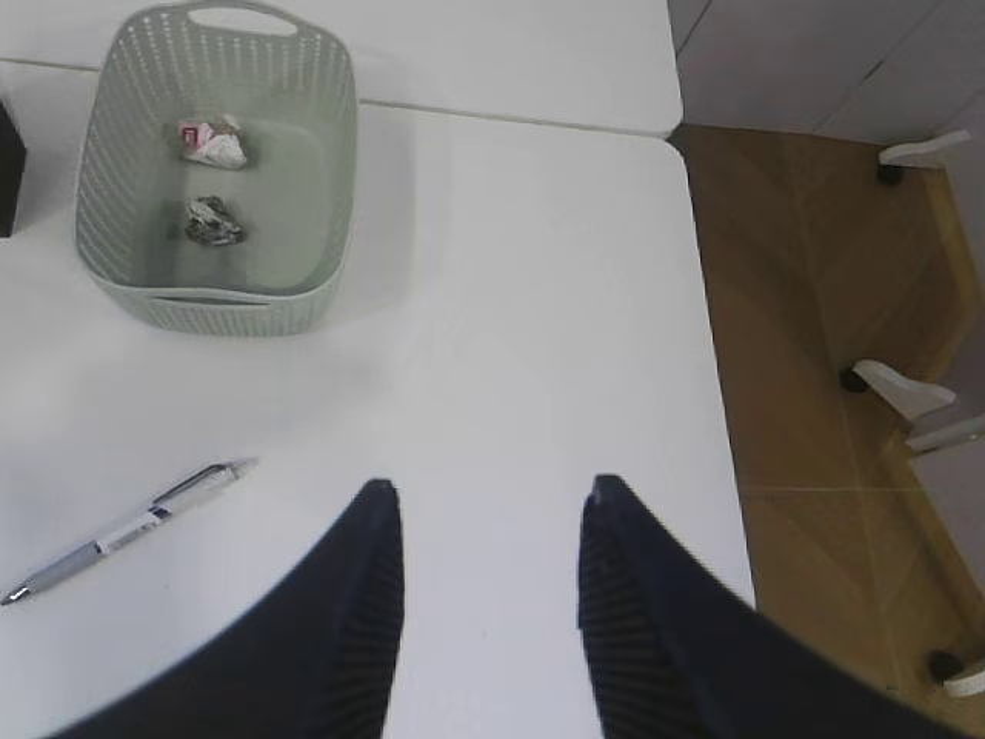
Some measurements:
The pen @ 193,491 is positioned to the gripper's left.
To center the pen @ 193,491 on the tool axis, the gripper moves 17.5 cm left and 20.2 cm down.
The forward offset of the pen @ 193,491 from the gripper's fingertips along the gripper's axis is 28.8 cm.
